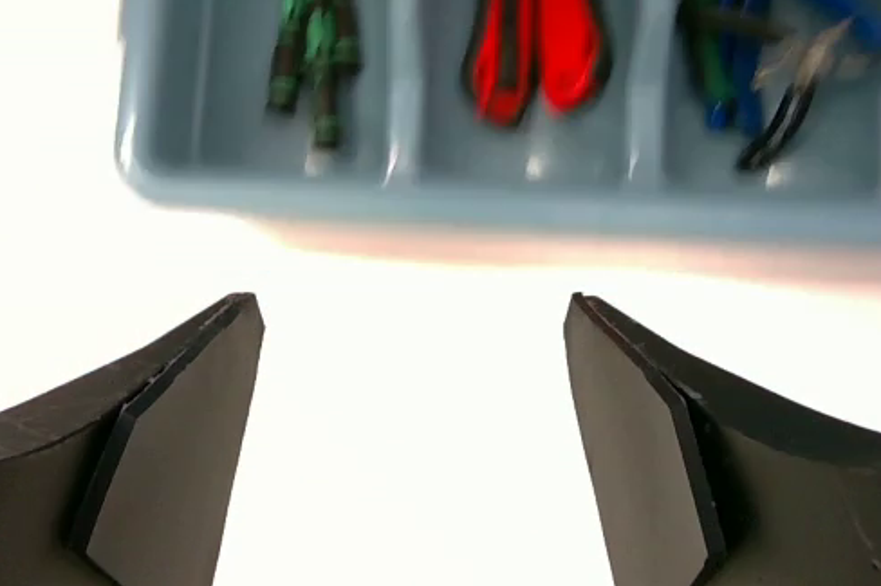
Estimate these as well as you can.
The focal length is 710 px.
Q1. In the picture, is moving to the teal plastic tray at column 629, row 166 from the centre a move away from or towards the right edge?
A1. Towards

Q2. Which way should the gripper drift, left or right, to steer clear of the teal plastic tray at column 629, row 166?
A2. Left

